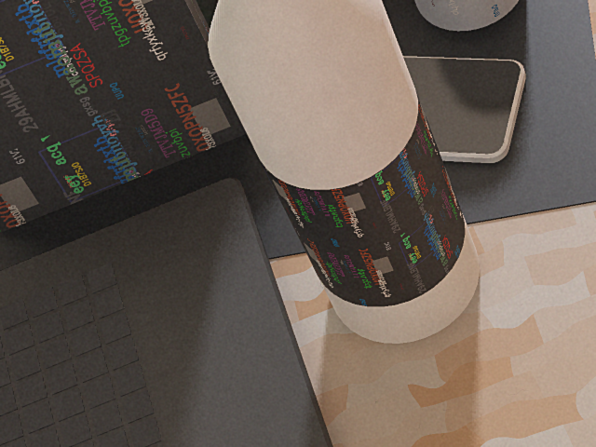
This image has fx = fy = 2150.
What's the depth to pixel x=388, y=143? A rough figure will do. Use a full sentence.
The camera is separated from pixel x=388, y=143 by 4 ft.
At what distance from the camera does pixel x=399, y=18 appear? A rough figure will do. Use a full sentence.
The distance between the lens and pixel x=399, y=18 is 4 ft.
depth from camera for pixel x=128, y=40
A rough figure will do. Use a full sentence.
The depth of pixel x=128, y=40 is 4 ft.
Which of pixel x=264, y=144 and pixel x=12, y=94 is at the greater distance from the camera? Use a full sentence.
In this photo, of pixel x=264, y=144 and pixel x=12, y=94, the more distant one is pixel x=12, y=94.
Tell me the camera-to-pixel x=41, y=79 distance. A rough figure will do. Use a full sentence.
The z-distance from the camera to pixel x=41, y=79 is 4 ft.
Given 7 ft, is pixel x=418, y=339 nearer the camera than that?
Yep.
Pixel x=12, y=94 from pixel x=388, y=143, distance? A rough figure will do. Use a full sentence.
The distance of pixel x=12, y=94 from pixel x=388, y=143 is about 1 ft.
